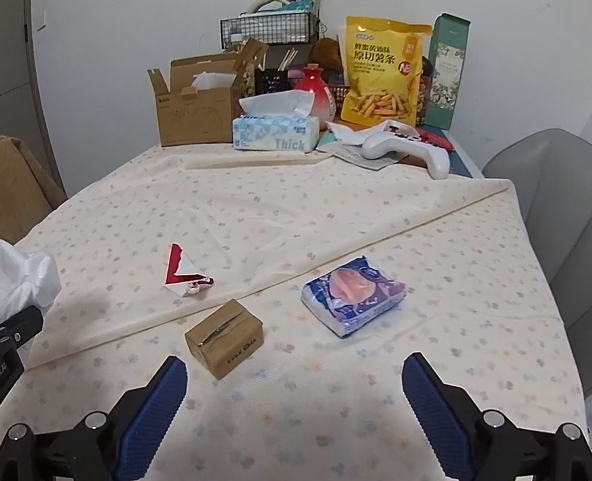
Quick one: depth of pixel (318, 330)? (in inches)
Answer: Close to 8.9 in.
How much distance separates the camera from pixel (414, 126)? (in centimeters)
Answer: The camera is 72.1 cm from pixel (414, 126).
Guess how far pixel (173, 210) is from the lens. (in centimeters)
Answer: Maybe 36.8 cm.
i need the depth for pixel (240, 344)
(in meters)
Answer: Pixel (240, 344) sits about 0.192 m away.
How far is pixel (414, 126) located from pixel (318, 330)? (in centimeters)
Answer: Around 68.0 cm, point to point.
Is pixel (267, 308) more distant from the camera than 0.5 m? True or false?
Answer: false
